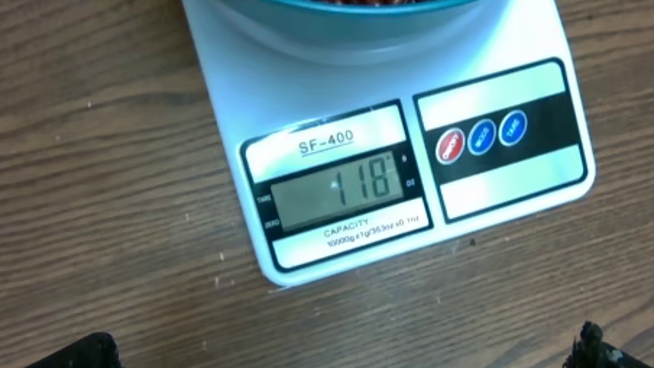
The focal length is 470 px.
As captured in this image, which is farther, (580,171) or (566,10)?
(566,10)

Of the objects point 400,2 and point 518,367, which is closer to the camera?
point 400,2

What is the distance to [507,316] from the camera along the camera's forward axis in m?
0.21

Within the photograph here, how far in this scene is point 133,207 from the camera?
20.7 centimetres

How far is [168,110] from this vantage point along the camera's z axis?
0.693 ft

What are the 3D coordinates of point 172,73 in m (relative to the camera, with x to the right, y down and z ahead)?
(-0.068, -0.049, 0.213)

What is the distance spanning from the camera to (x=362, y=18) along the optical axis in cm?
11.5

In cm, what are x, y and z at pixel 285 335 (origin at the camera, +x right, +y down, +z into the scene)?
(-1.8, 6.6, 20.6)

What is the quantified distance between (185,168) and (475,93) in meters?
0.13

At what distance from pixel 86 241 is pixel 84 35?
0.295 ft

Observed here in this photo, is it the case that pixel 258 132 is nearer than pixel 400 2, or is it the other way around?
pixel 400 2

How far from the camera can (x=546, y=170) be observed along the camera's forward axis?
7.85 inches

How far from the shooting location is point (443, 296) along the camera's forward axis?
0.687 feet

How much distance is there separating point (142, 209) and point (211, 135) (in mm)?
44

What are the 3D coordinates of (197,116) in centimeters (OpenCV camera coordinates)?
(-5.7, -3.0, 21.2)

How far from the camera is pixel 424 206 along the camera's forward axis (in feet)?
0.65

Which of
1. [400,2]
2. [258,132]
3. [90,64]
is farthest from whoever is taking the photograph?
[90,64]

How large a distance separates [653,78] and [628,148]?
0.04 meters

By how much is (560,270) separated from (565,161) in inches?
2.04

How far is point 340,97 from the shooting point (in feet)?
0.63

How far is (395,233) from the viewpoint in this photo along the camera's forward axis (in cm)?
19.6

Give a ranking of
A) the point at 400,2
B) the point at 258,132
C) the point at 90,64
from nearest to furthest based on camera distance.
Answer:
the point at 400,2 < the point at 258,132 < the point at 90,64

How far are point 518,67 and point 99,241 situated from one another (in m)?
0.19
